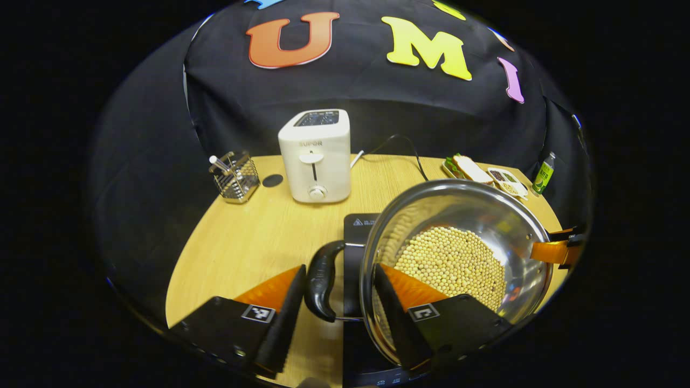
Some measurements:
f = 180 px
Query: Which is the more faraway one, the surface at 379,127 or the cooktop at 358,223?
Result: The surface at 379,127
Query: Which is the more faraway one, the surface at 205,253 or the surface at 239,92?
Result: The surface at 239,92
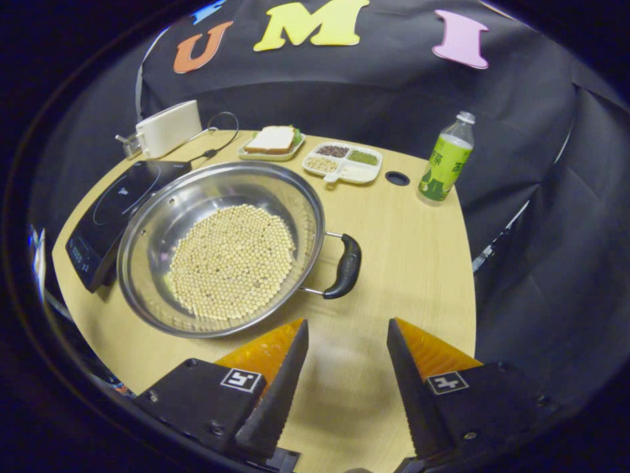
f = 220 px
Query: Which is the more faraway one, the green bottle at 446,161 or the surface at 216,292?
Result: The green bottle at 446,161
Query: Which is the more faraway one, the surface at 298,243 or the surface at 484,345?
Result: The surface at 484,345
